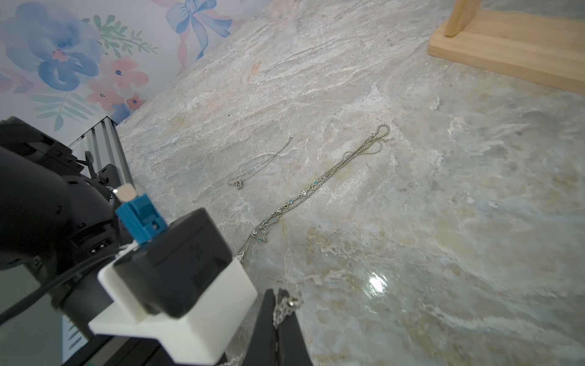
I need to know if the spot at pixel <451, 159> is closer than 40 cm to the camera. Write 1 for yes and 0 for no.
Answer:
1
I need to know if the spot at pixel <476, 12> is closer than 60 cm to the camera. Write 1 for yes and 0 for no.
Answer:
1
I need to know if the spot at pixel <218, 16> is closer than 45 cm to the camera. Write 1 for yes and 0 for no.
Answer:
0
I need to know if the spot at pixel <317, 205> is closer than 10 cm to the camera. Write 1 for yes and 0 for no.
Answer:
0
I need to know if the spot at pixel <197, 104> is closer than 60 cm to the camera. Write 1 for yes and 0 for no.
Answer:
1
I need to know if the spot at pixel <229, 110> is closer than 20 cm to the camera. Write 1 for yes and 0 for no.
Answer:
0
